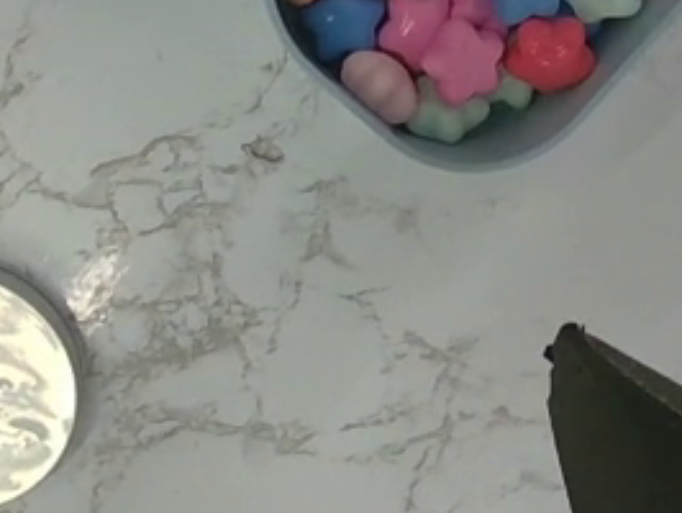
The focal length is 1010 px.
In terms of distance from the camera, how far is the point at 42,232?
1.003 ft

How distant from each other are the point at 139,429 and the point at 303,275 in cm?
7.5

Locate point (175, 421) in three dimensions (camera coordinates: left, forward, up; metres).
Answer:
(0.055, 0.331, -0.054)

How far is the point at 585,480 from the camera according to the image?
137 millimetres

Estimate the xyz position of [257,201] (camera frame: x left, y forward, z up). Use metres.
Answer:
(0.026, 0.312, 0.017)

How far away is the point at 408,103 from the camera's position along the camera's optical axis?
28.3 cm

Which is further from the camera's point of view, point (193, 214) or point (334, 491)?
point (334, 491)

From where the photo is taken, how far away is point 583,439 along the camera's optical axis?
0.14 meters

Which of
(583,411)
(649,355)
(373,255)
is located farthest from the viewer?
(649,355)

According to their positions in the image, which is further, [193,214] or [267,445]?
[267,445]

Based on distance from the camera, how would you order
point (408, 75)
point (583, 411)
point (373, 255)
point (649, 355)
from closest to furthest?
point (583, 411) < point (408, 75) < point (373, 255) < point (649, 355)

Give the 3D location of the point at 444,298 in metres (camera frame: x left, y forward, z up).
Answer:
(-0.033, 0.330, -0.014)

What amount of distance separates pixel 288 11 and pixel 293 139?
4.3cm

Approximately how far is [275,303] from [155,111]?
0.07 meters

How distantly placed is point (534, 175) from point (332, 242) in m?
0.07

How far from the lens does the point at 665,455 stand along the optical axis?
0.11 meters

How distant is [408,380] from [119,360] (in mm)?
96

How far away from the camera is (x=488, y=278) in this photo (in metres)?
0.33

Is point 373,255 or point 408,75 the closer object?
point 408,75

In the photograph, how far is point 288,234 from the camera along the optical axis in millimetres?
317

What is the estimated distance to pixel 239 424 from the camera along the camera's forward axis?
0.33 meters

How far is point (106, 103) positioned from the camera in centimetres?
29.7
